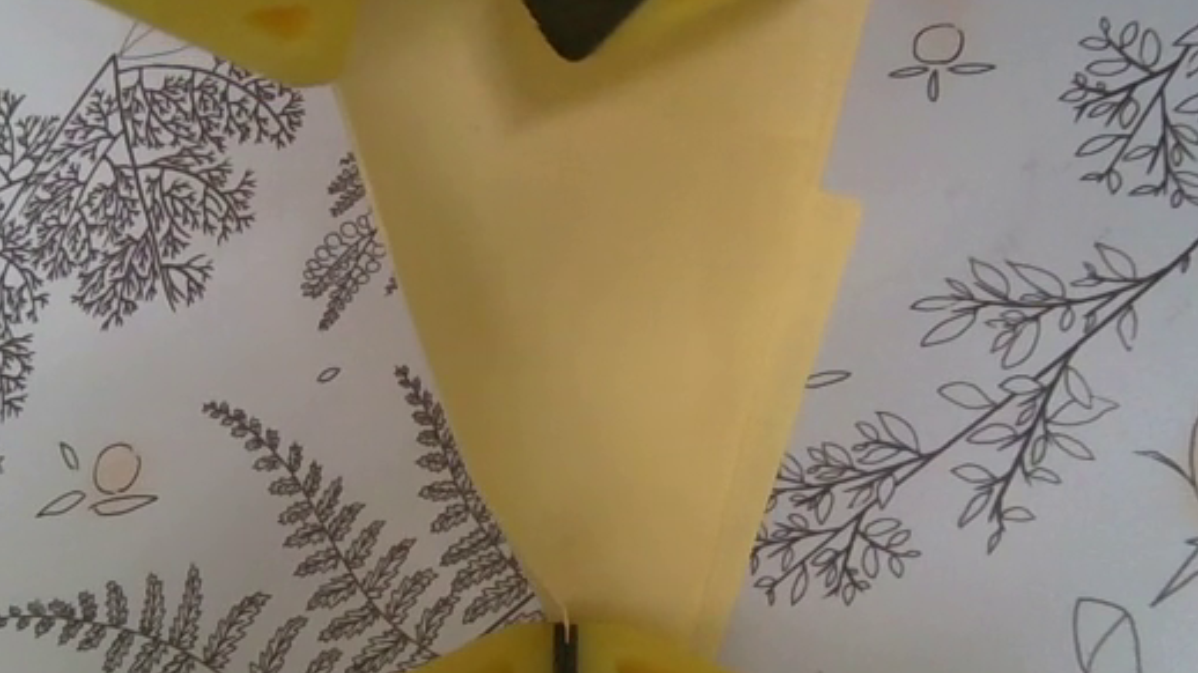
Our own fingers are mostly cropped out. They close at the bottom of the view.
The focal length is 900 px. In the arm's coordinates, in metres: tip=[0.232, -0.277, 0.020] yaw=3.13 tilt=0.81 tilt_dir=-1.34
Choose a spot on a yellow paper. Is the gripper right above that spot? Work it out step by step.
Yellow paper: pixel (620, 243)
Going straight down, the gripper lands at: (581, 667)
Gap right in the image ≈ 0.006 m
Gap up in the image ≈ 0.048 m
Image right, in the arm's axes = (cos(yaw), sin(yaw)) = (cos(3.13), sin(3.13)) = (-1.000, 0.012)
Image up, in the arm's axes = (-sin(yaw), cos(yaw)) = (-0.012, -1.000)
Move = gap right · image right + gap up · image up = 0.006 · (-1.000, 0.012) + 0.048 · (-0.012, -1.000) = (-0.007, -0.048) m
Goal = tip + move = (0.232, -0.277) + (-0.007, -0.048) = (0.225, -0.325) m
Length of the move = √((-0.007)² + (-0.048)²) = 0.049 m
Lined up (within 0.02 m)? 0.049 ≥ 0.02, so no
